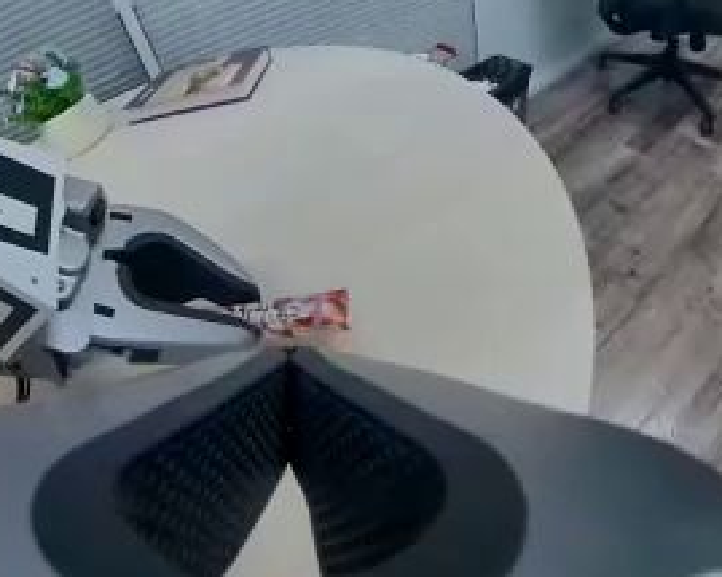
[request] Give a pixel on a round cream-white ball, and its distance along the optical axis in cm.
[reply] no round cream-white ball in view
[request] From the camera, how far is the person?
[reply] not in the image
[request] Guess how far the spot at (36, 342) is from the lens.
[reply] 16.1 cm
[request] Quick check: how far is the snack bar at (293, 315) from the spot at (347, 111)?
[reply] 30.6 cm
